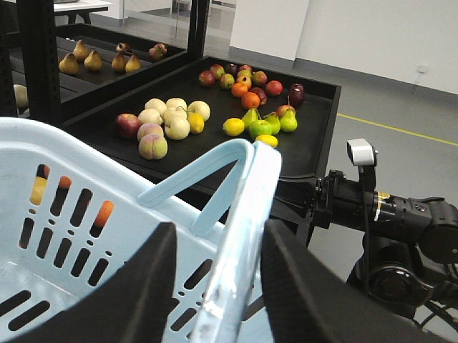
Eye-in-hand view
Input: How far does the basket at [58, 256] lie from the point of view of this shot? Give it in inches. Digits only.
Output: 13.8
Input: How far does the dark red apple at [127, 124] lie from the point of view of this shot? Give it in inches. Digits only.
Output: 41.5
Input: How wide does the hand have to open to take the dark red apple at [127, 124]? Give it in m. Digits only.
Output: 0.070
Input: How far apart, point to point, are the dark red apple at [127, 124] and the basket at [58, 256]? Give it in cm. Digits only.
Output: 73.8
